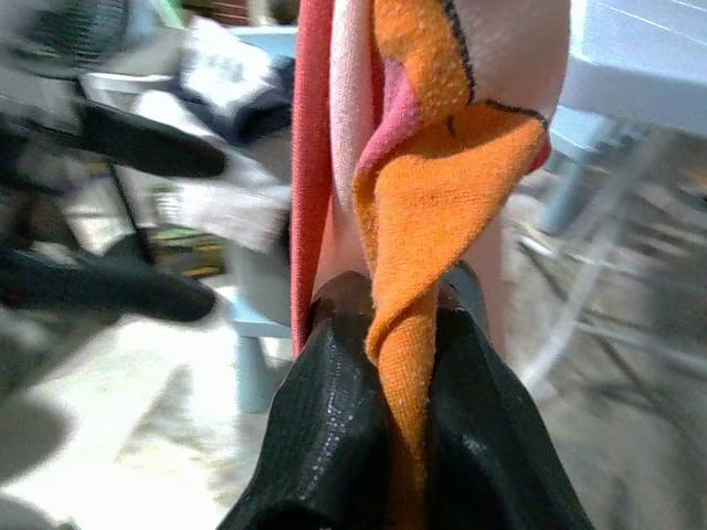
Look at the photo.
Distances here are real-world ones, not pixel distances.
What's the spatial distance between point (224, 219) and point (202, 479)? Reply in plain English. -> Looks like 56.1 cm.
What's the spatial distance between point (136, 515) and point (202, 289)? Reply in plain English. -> Looks like 77.4 cm.
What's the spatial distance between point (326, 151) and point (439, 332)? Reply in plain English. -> Looks like 3.6 cm.
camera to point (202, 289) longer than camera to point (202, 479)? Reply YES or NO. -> NO
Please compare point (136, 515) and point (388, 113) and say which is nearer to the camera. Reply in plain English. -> point (388, 113)
